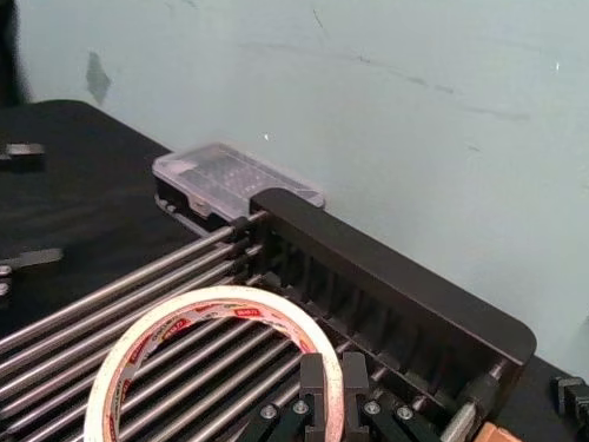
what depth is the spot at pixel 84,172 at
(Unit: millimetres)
558mm
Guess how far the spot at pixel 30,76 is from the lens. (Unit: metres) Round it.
0.88m
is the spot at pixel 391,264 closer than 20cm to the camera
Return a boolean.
false
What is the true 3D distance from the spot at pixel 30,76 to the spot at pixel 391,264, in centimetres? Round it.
85cm
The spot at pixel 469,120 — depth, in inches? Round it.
13in
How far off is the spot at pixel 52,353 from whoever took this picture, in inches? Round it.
11in
